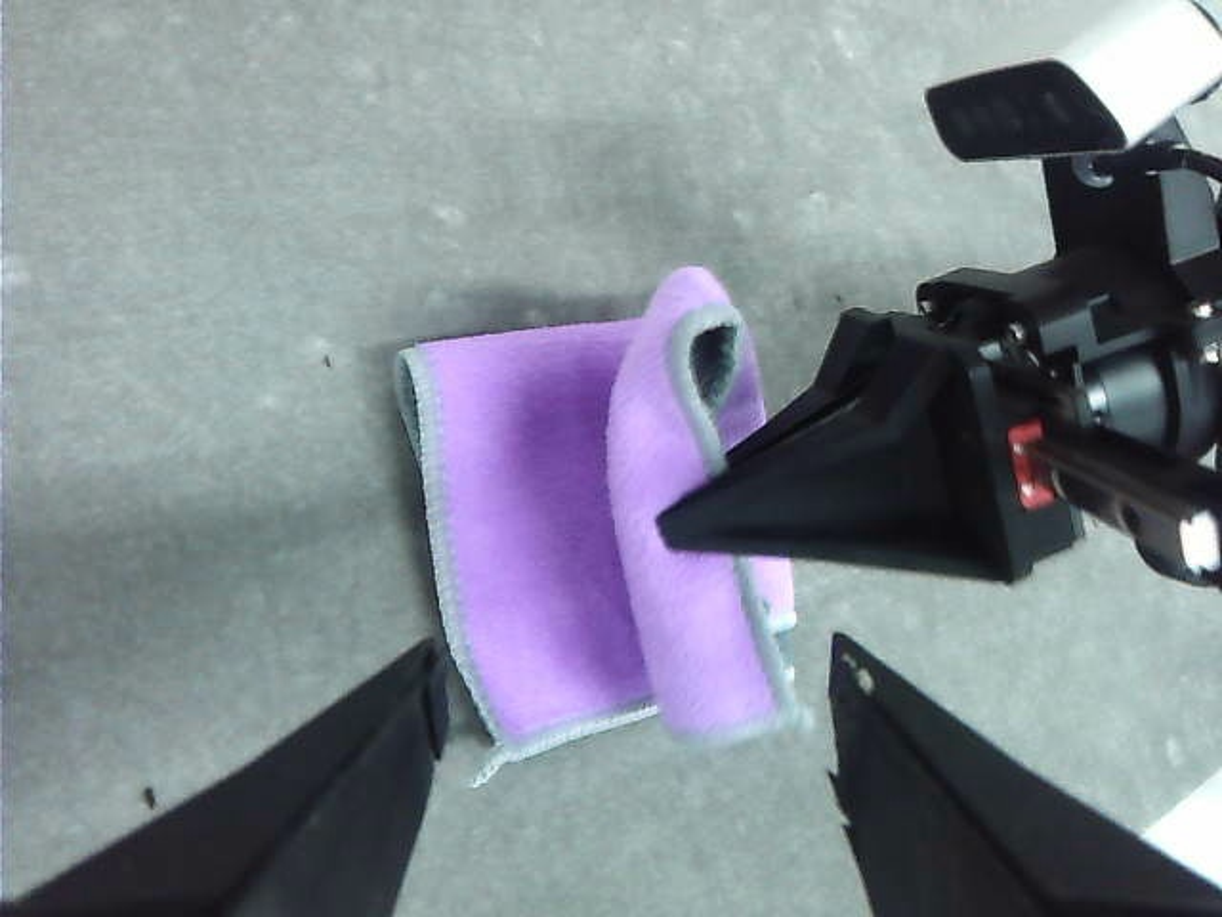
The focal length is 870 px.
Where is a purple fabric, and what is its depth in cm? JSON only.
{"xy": [558, 434], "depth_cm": 27.0}
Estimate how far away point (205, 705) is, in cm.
22.3
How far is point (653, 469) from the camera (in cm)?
22.2
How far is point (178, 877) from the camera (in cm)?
7.1
